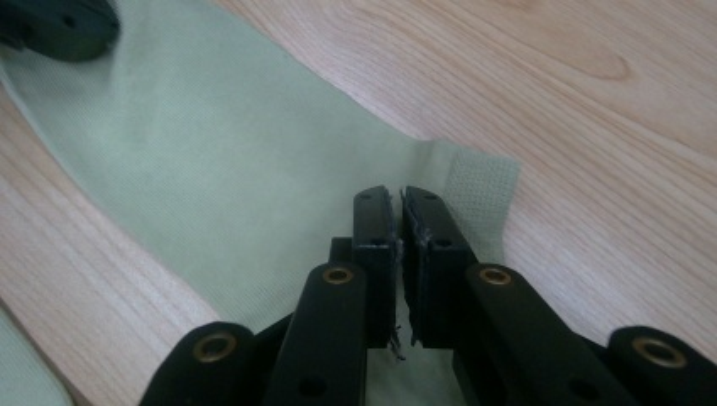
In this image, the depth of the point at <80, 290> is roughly 10.8 centimetres.
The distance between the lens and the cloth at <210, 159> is 10.9 centimetres.
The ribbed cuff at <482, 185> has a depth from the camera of 9.7 centimetres.
